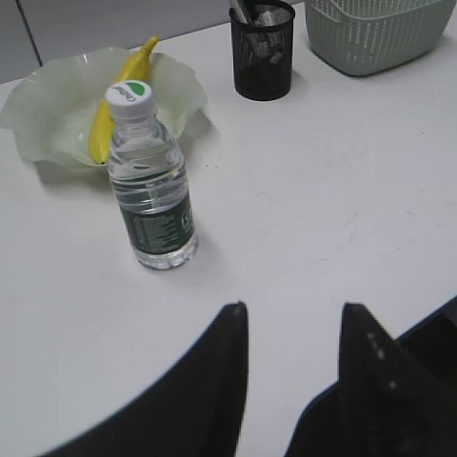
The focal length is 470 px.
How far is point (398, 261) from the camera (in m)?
0.447
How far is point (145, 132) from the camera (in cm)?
33.4
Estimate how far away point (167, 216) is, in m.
0.382
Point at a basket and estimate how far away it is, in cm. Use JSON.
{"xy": [364, 37], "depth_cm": 60.8}
